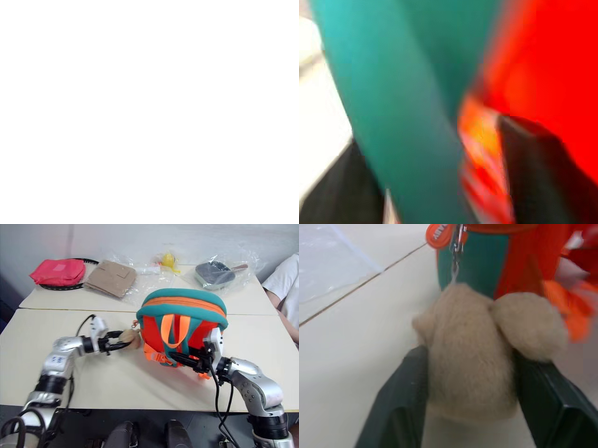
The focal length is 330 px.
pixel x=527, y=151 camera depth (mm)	77
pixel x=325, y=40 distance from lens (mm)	66
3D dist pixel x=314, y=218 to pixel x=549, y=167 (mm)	49
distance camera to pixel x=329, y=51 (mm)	67
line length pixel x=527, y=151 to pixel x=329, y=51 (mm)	50
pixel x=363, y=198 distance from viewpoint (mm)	66
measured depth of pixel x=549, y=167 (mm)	70
